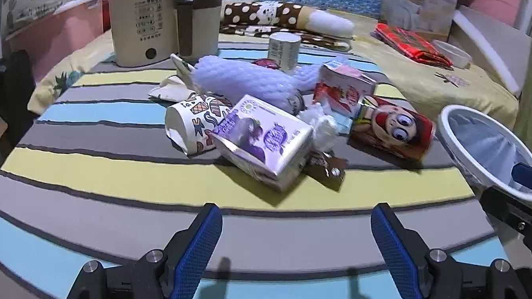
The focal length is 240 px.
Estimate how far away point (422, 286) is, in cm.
6.0
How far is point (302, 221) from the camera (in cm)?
17.8
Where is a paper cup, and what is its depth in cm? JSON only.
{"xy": [190, 121], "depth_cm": 20.1}
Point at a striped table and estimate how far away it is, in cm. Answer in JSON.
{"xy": [102, 220], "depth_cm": 13.9}
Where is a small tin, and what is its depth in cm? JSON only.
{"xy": [285, 49], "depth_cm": 34.4}
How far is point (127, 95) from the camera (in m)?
0.276
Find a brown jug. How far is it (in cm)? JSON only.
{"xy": [198, 18], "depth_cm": 33.0}
